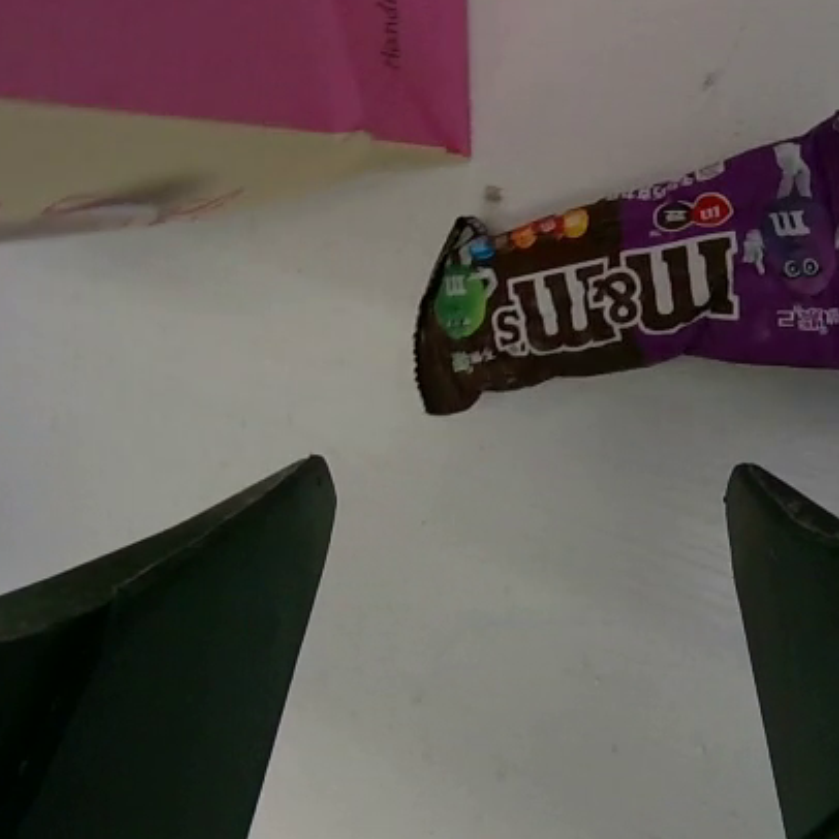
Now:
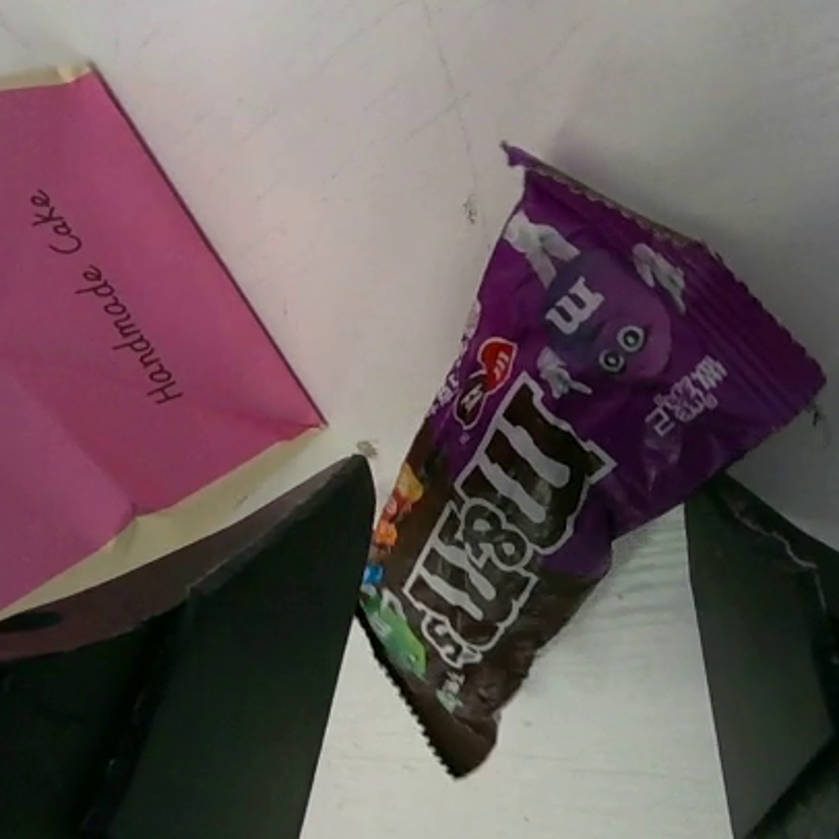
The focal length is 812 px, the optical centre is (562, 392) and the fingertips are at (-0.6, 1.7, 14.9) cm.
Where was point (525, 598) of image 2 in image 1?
[600, 344]
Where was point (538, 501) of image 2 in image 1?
[673, 301]
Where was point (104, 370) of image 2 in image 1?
[365, 15]
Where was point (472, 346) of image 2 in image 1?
[696, 186]
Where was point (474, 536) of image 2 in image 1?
[606, 288]
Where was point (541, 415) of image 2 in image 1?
[725, 262]
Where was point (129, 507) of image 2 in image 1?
[360, 120]
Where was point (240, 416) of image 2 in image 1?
[424, 112]
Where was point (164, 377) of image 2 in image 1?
[393, 48]
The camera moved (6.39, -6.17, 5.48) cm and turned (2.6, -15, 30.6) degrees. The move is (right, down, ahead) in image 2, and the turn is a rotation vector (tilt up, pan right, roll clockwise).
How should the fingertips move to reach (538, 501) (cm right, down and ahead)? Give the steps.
Match in image 1: (673, 301)
Lens distortion: small
Without the rotation = (673, 301) rotated by (-2.6, 15, -30.6) degrees = (833, 228)
Parallax in x = 833 − 538 = 295 px
Pixels from centre = 833 − 562 = 271 px
Depth = (focal length × move right − pixels from centre × move ahead) ÷ parallax = (812 × 6.39 − 271 × 5.48) ÷ 295 = (5188.68 − 1485.08) ÷ 295 = 3703.6 ÷ 295 = 12.6 cm
Right of the camera = (x − centre x) × depth ÷ focal length = (538 − 562) × 12.6 ÷ 812 = -0.4 cm
Down from the camera = (y − centre y) × depth ÷ focal length = (501 − 392) × 12.6 ÷ 812 = 1.7 cm
Offset = (right, down, depth) − fingertips = (-0.4, 1.7, 12.6) − (-0.6, 1.7, 14.9) = (0.2, 0.0, -2.3) cm
Is that point where the fingertips would close? no
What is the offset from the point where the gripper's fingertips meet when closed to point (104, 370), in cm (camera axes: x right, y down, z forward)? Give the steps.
Match in image 1: (365, 15)
Lens distortion: small
Without the rotation = (365, 15) rotated by (-2.6, 15, -30.6) degrees = (431, 164)
Parallax in x = 431 − 104 = 327 px
Pixels from centre = 431 − 562 = -131 px
Depth = (focal length × move right − pixels from centre × move ahead) ÷ parallax = (812 × 6.39 − (-131) × 5.48) ÷ 327 = (5188.68 − (-717.88)) ÷ 327 = 5906.56 ÷ 327 = 18.1 cm
Right of the camera = (x − centre x) × depth ÷ focal length = (104 − 562) × 18.1 ÷ 812 = -10.2 cm
Down from the camera = (y − centre y) × depth ÷ focal length = (370 − 392) × 18.1 ÷ 812 = -0.5 cm
Offset = (right, down, depth) − fingertips = (-10.2, -0.5, 18.1) − (-0.6, 1.7, 14.9) = (-9.6, -2.2, 3.2) cm
Is that point where the fingertips would close? no
